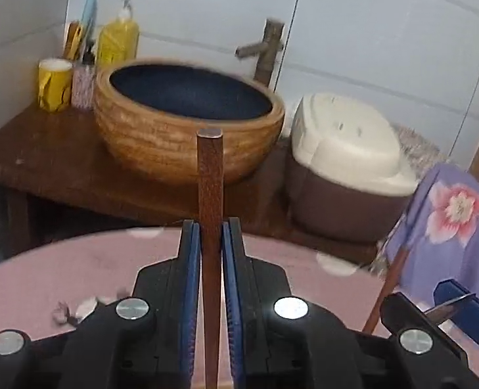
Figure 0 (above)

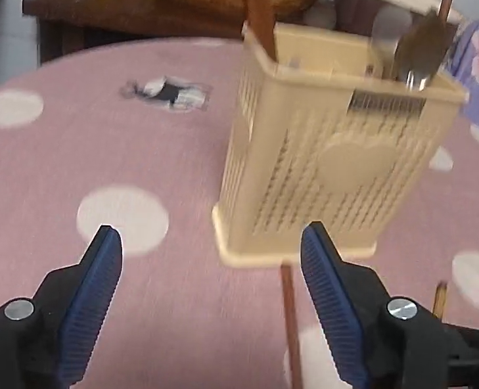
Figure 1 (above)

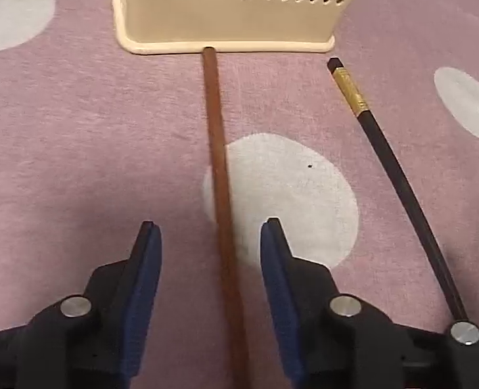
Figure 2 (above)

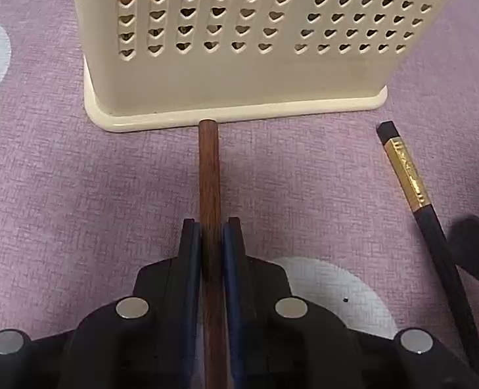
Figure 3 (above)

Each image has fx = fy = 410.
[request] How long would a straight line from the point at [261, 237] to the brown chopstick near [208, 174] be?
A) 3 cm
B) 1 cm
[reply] A)
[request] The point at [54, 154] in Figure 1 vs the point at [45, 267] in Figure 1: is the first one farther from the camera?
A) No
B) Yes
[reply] B)
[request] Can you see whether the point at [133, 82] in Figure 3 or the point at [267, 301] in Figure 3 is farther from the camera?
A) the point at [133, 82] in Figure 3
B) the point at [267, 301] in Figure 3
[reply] A)
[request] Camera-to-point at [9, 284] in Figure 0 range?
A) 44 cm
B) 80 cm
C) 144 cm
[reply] A)
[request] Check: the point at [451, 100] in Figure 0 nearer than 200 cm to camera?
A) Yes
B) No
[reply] A)
